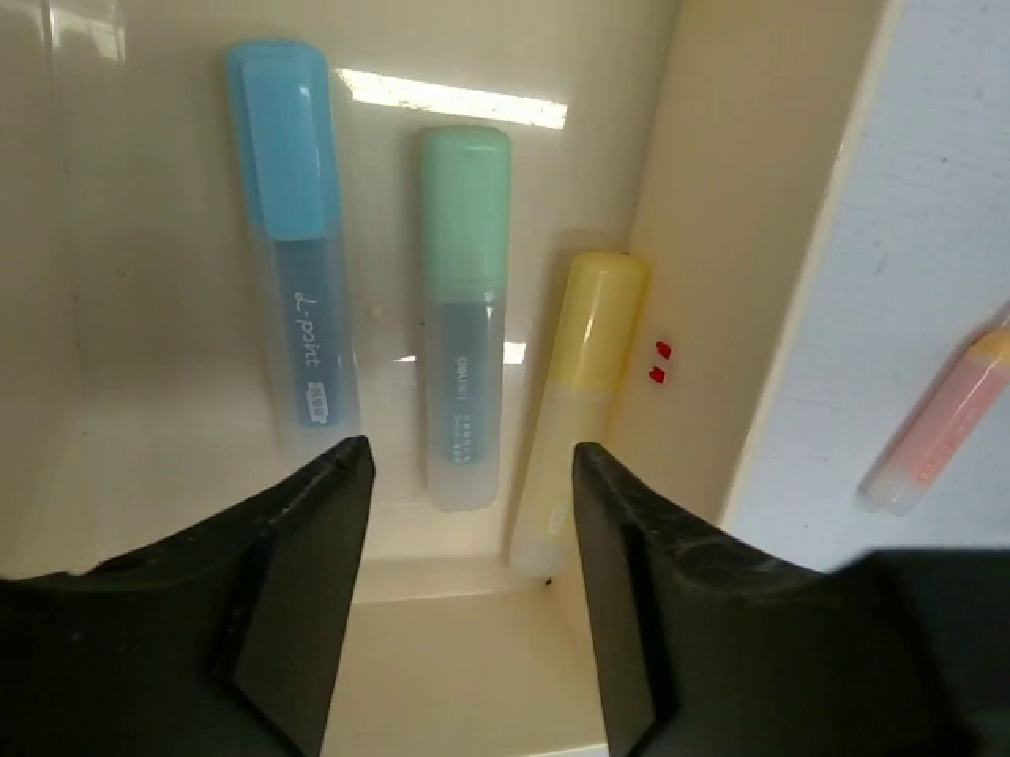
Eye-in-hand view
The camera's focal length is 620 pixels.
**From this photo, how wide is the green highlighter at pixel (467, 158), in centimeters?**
Around 2.3 cm across.

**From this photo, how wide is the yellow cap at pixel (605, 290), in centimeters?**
Around 2.2 cm across.

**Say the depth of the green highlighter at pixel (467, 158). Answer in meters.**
0.163 m.

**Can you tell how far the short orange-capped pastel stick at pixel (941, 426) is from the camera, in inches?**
The short orange-capped pastel stick at pixel (941, 426) sits about 10.3 in away.

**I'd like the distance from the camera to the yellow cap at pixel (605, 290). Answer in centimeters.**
Depth: 18.5 cm.

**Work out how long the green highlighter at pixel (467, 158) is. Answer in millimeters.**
Best guess, 121 mm.

